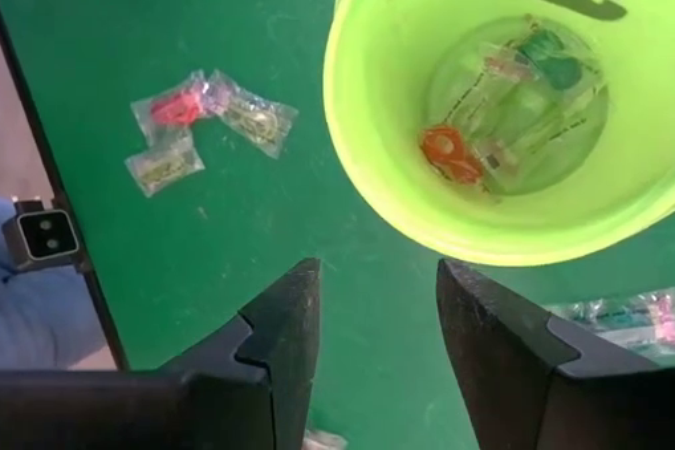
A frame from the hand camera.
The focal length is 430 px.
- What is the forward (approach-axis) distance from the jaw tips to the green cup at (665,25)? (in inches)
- about 3.5in
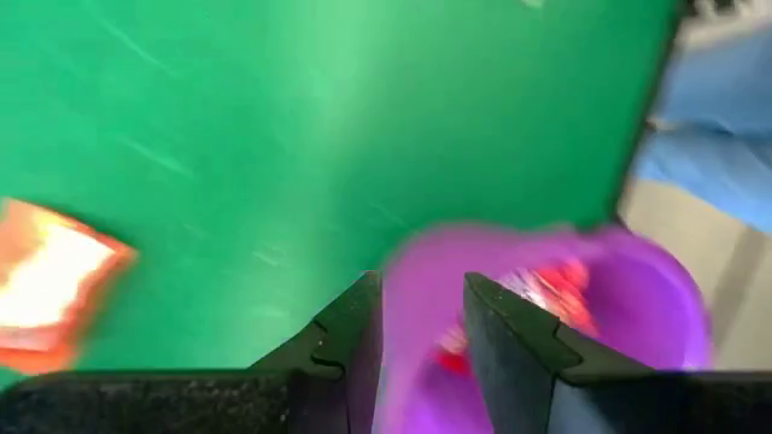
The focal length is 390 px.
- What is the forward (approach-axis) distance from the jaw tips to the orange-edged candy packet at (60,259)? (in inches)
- about 3.4in
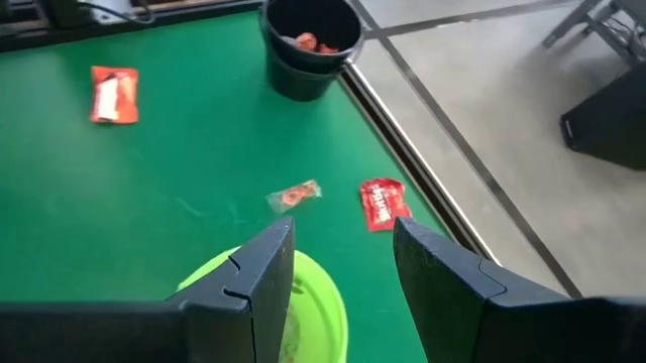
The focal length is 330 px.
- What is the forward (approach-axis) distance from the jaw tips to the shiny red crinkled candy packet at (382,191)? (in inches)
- about 14.0in
